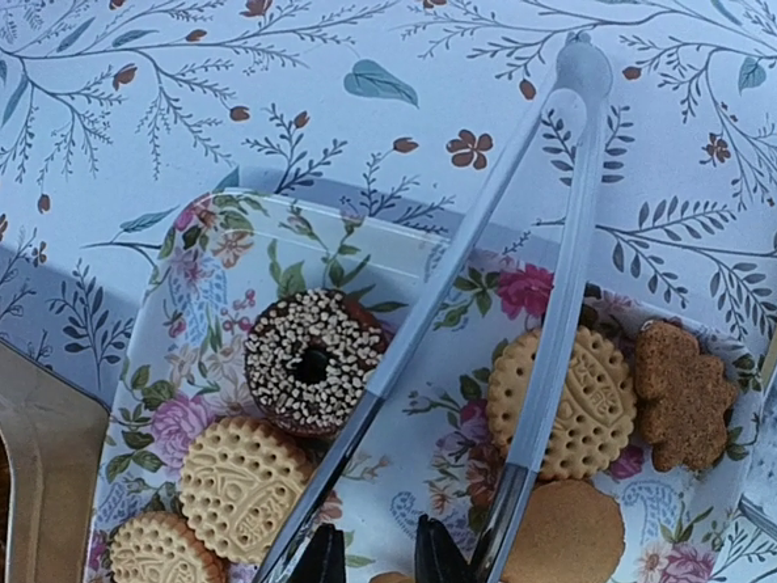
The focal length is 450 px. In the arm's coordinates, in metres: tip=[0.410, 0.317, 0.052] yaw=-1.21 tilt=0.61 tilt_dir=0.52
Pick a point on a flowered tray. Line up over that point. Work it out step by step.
Flowered tray: pixel (239, 249)
Spot straight below the gripper: (394, 497)
Error right in the picture ≈ -0.051 m
Error up in the picture ≈ 0.085 m
Picture right, in the arm's axes = (cos(yaw), sin(yaw)) = (cos(-1.21), sin(-1.21)) = (0.353, -0.936)
Picture up, in the arm's axes = (-sin(yaw), cos(yaw)) = (0.936, 0.353)
Move = error right × picture right + error up × picture up = -0.051 × (0.353, -0.936) + 0.085 × (0.936, 0.353) = (0.062, 0.078) m
Goal = tip + move = (0.410, 0.317) + (0.062, 0.078) = (0.472, 0.395) m
Length of the move = √(0.062² + 0.078²) = 0.100 m
Lined up to begin with (within 0.02 m)? 0.100 ≥ 0.02, so no
